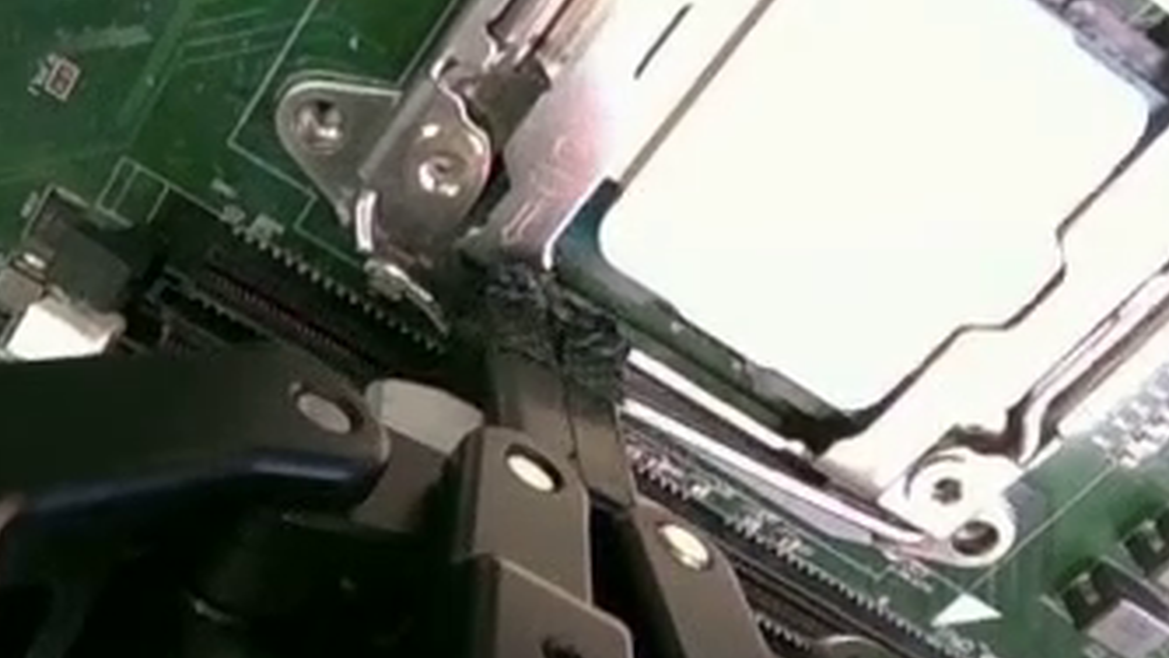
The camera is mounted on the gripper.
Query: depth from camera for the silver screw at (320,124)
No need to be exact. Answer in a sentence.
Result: It's roughly 6 in from the lens.
